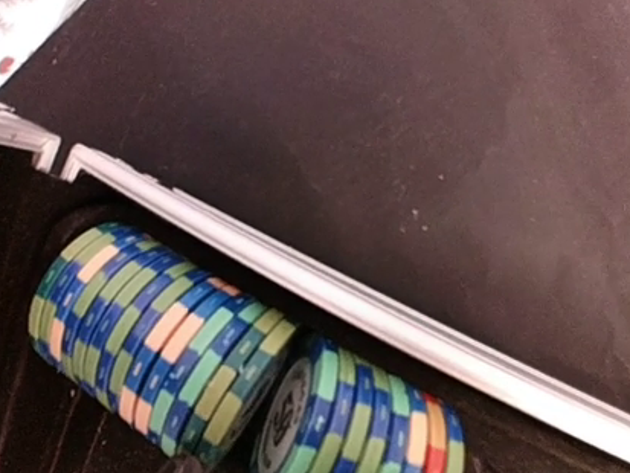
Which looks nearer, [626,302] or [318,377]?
[318,377]

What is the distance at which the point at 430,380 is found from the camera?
0.108 metres

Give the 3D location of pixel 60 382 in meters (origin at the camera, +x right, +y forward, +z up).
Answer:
(-0.068, 0.124, -0.039)

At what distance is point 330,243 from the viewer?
131mm

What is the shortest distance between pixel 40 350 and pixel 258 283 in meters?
0.054

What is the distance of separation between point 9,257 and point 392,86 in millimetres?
104

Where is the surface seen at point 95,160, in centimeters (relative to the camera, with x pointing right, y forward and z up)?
(-5.1, 11.3, 1.7)

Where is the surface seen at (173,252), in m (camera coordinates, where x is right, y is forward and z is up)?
(-0.031, 0.112, -0.004)

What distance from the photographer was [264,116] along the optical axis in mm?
136

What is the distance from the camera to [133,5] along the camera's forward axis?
148 mm

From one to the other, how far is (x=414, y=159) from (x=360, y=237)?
0.077ft

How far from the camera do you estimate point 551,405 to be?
0.284 ft

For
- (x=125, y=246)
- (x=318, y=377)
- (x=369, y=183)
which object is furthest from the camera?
(x=369, y=183)

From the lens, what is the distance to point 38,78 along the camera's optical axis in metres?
0.155

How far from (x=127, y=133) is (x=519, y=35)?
0.114 metres

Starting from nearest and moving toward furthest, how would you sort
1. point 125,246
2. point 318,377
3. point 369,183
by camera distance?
1. point 318,377
2. point 125,246
3. point 369,183

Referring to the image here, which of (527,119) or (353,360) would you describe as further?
(527,119)

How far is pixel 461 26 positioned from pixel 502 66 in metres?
0.015

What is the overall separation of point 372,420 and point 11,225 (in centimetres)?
9.2

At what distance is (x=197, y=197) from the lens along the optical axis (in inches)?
5.51

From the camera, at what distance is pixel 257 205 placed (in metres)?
0.136

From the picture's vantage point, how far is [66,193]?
11.3 cm

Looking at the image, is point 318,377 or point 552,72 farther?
point 552,72
